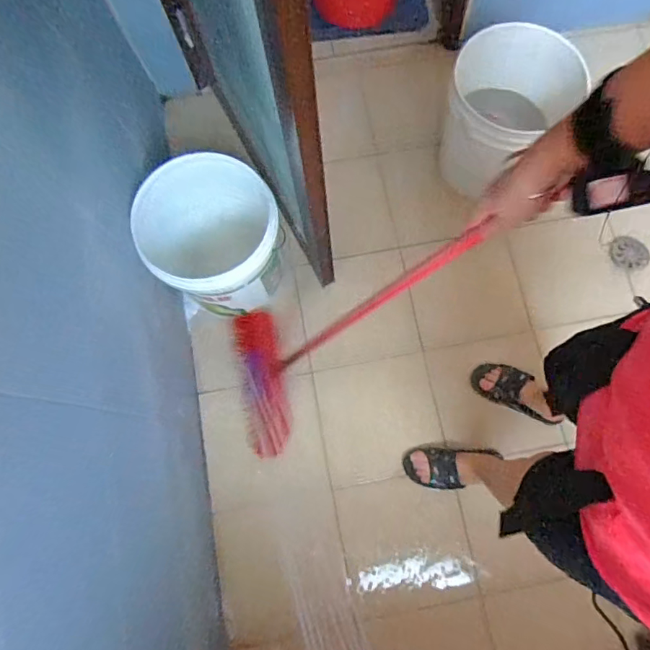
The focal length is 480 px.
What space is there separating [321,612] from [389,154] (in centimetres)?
122.2

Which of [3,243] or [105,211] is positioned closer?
[3,243]

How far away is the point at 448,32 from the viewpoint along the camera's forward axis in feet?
5.012

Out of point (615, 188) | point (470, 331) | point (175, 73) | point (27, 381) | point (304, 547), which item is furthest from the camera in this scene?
point (175, 73)

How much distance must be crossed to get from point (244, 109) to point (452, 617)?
49.44 inches

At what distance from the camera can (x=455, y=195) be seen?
145.9 centimetres

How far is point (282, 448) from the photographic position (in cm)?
118.8

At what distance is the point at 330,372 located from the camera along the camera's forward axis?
1243mm

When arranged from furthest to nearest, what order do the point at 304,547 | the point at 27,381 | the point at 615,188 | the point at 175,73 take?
the point at 175,73 > the point at 304,547 > the point at 27,381 > the point at 615,188

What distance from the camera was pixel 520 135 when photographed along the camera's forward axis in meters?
1.052

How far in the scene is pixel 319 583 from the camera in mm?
1120

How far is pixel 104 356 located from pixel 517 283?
3.367 feet

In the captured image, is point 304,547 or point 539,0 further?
point 539,0

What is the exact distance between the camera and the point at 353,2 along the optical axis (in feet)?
4.548

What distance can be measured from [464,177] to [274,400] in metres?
0.878

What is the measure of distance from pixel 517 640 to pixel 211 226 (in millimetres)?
1179

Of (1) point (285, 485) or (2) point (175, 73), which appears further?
(2) point (175, 73)

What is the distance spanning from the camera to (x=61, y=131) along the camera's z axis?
1.112 metres

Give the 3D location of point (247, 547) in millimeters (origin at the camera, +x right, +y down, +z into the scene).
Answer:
(-183, 532, 1138)

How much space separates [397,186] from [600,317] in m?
0.680

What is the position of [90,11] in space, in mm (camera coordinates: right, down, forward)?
(-535, -718, 1148)

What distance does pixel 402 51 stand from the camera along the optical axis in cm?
153.9

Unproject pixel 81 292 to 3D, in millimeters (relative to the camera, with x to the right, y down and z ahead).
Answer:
(-547, -72, 1117)
